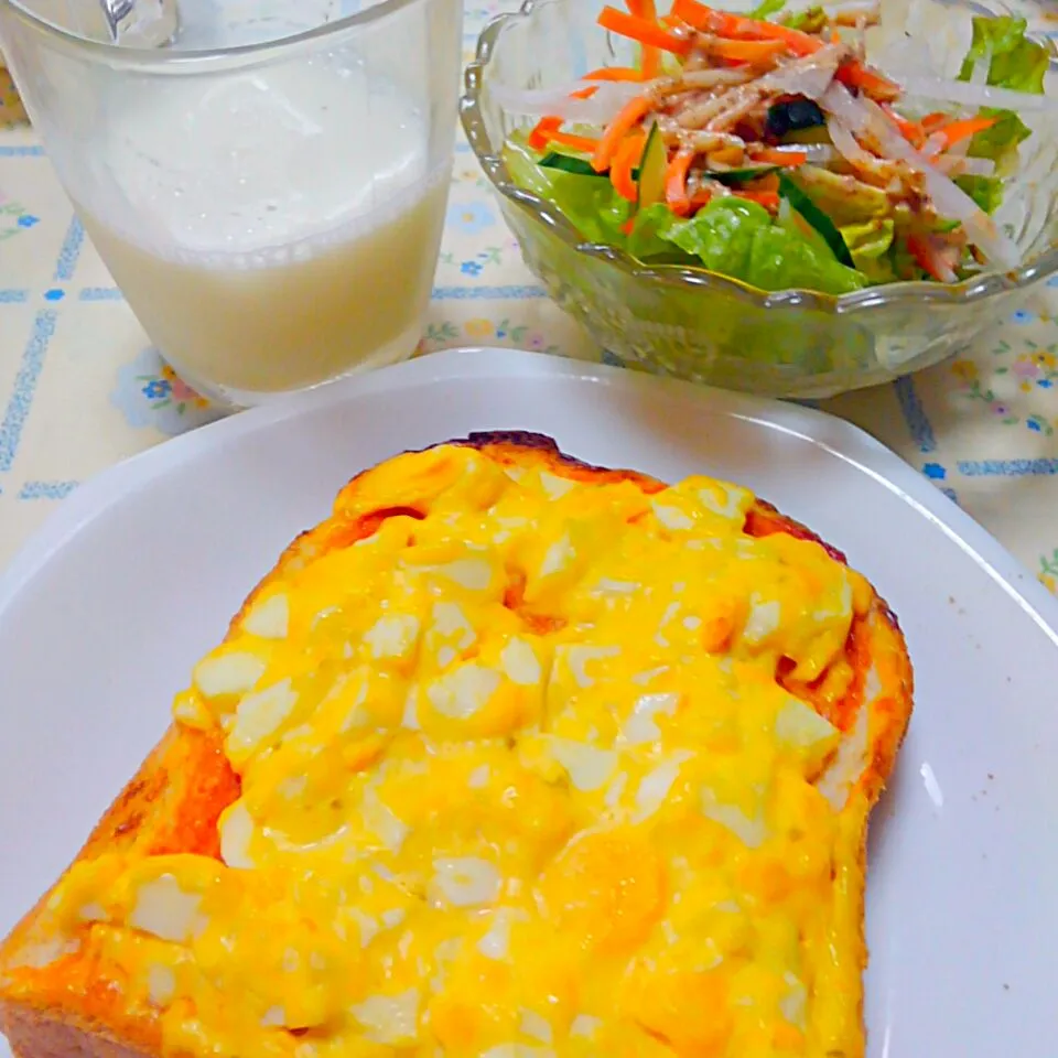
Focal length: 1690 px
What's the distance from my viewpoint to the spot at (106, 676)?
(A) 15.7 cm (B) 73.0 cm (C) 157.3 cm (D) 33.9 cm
D
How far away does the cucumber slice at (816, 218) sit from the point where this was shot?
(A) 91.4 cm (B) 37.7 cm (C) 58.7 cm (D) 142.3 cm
B
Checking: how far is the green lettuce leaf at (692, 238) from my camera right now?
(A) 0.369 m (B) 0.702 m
A
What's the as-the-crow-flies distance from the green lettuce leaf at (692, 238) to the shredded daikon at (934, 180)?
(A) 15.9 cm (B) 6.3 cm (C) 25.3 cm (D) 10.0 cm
B
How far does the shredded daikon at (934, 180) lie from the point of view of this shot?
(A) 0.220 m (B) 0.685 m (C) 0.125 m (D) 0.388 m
D
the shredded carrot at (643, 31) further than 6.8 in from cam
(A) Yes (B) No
A
